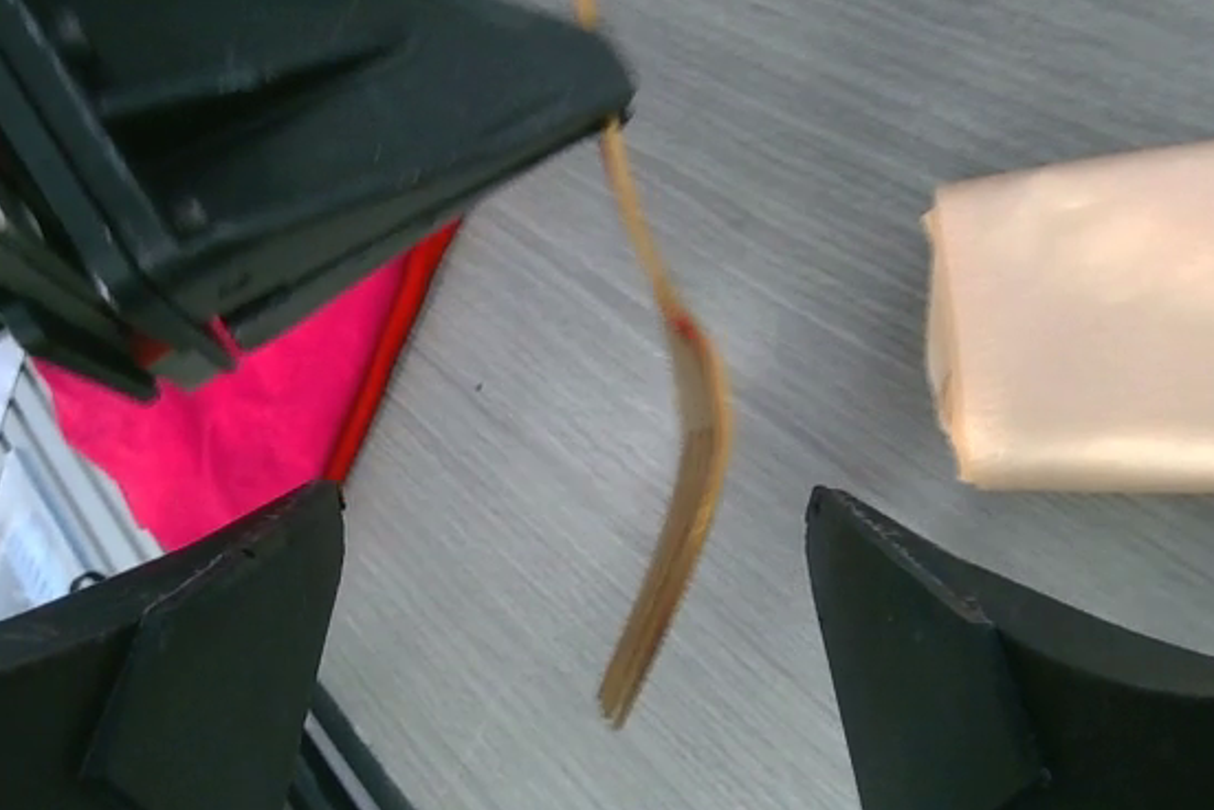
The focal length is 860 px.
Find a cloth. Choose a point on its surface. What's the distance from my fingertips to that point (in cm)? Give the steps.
Where the fingertips would meet: at (569, 512), depth: about 14.9 cm
Cloth: at (1107, 293), depth: about 19.7 cm
Forward = object depth - fingertip depth = 19.7 - 14.9 = 4.8 cm
Right of the fingertips: about 12.3 cm
Down from the fingertips: about -4.4 cm
Distance = sqrt(forward^2 + right^2 + down^2) = sqrt(4.8^2 + 12.3^2 + (-4.4)^2) = 13.9 cm
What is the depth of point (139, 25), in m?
0.12
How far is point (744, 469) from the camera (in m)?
0.28
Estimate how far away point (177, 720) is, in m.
0.09
